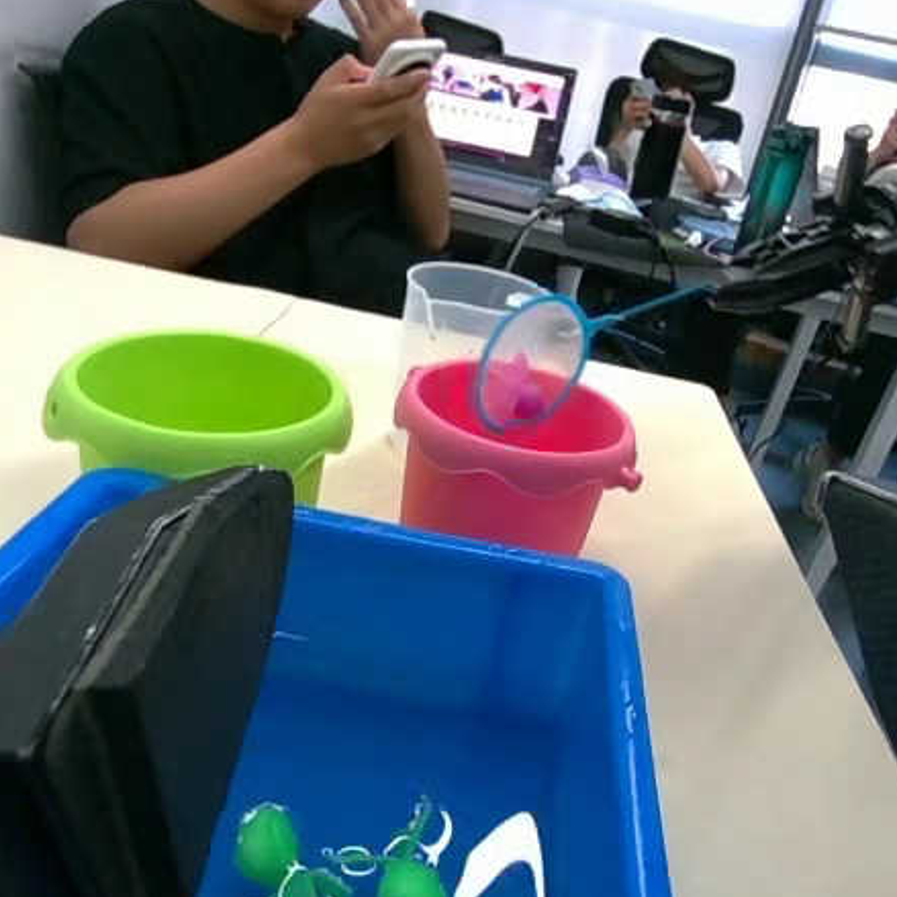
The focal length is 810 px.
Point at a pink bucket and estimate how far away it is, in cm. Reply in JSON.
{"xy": [526, 487], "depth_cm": 35.9}
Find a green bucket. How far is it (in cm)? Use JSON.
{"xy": [180, 405], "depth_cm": 39.5}
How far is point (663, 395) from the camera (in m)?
0.74
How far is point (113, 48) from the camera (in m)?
0.96
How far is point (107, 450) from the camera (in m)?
0.31
